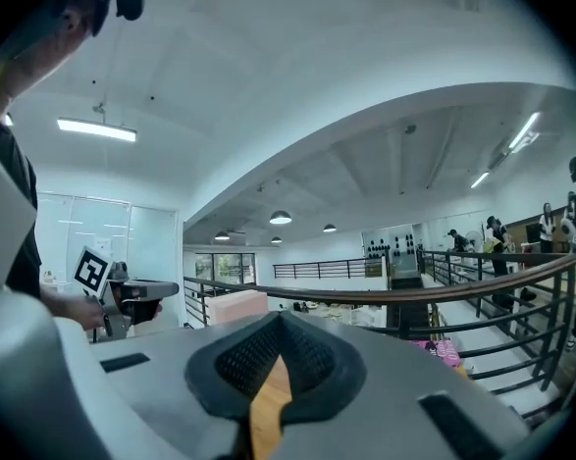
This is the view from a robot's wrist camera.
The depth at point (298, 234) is 24.9 feet.
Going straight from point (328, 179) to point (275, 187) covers 5.5 feet.
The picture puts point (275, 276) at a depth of 28.5 feet.
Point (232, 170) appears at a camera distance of 5.5 feet.
